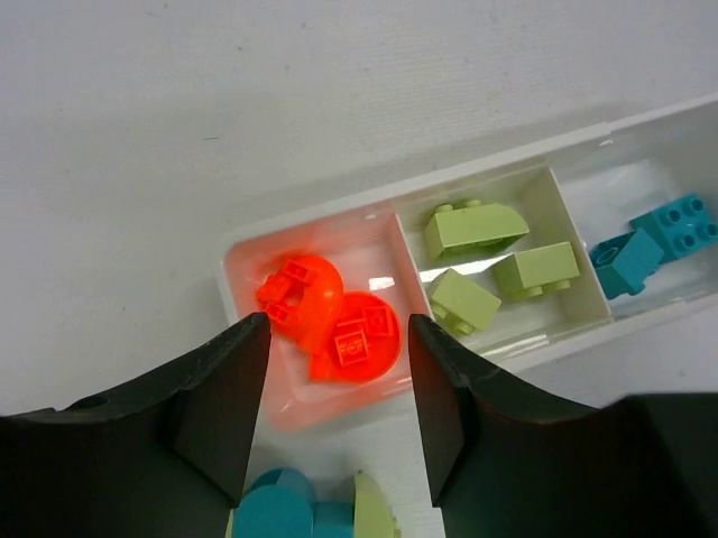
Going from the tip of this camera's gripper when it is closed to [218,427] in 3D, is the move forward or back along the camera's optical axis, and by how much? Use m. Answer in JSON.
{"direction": "back", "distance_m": 0.054}

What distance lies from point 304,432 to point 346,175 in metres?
0.15

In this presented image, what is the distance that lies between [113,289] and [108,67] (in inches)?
5.66

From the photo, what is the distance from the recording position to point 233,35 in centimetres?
28.3

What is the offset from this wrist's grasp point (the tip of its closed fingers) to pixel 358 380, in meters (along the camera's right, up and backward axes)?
(0.004, -0.038, -0.075)

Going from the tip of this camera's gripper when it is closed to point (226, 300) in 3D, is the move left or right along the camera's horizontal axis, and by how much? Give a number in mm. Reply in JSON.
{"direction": "left", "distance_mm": 53}

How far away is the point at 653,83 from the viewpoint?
28.9 cm

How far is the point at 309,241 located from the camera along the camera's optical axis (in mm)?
224

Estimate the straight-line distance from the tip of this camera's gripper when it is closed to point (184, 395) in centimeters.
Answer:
7.5

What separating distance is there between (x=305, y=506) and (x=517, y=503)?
0.17 meters

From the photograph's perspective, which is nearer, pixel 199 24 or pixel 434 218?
pixel 434 218

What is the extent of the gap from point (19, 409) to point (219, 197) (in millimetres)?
160

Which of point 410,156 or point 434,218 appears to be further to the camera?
point 410,156

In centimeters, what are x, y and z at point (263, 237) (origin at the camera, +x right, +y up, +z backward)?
(-4.5, 1.7, -19.9)

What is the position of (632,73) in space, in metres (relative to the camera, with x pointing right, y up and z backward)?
(0.181, 0.135, -0.289)

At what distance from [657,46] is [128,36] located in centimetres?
35.2

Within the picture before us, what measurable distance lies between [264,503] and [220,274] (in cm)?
11.0

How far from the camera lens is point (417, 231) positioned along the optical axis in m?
0.26

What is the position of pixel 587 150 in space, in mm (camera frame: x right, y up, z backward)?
(117, 65, -226)

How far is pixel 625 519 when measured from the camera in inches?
1.55

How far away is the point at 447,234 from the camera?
22.6 cm

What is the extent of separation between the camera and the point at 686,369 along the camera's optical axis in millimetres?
256

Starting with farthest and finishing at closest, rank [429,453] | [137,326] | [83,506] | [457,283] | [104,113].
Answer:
[104,113]
[137,326]
[457,283]
[429,453]
[83,506]

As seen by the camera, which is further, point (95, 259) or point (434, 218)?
point (95, 259)

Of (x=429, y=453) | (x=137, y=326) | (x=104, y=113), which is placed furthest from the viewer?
(x=104, y=113)

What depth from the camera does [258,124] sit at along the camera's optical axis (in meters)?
0.27

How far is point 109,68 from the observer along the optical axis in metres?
0.28
